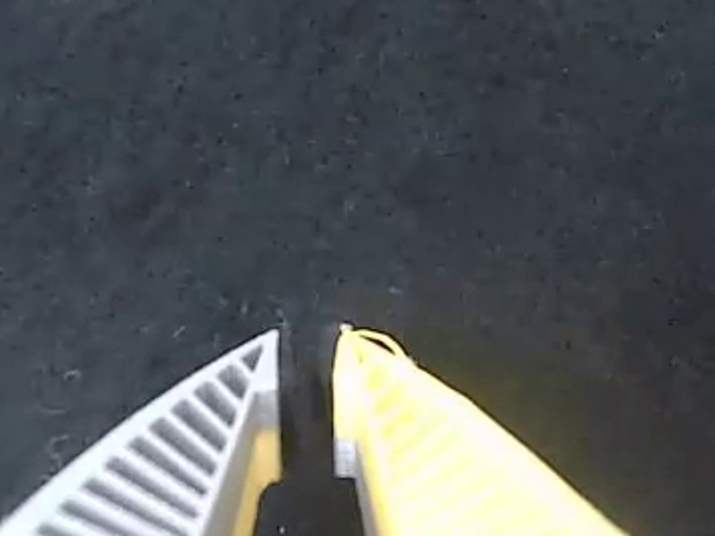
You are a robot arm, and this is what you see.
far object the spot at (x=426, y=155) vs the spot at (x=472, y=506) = the spot at (x=426, y=155)
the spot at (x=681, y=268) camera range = 17 centimeters
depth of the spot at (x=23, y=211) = 15 centimeters
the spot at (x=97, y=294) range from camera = 15 centimeters
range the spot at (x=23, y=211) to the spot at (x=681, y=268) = 11 centimeters
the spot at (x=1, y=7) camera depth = 15 centimeters
